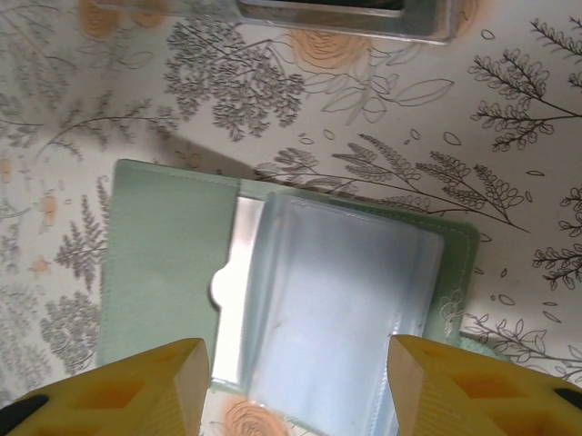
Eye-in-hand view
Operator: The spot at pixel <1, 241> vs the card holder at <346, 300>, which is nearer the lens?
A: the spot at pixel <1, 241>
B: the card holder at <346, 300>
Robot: B
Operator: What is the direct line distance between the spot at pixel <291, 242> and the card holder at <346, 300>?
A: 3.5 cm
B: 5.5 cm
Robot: A
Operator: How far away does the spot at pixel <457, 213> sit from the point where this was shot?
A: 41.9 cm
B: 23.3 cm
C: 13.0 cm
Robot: C
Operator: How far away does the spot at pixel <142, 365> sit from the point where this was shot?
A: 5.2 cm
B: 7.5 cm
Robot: B
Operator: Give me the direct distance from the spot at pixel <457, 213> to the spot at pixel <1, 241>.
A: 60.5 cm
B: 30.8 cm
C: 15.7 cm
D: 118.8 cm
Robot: B
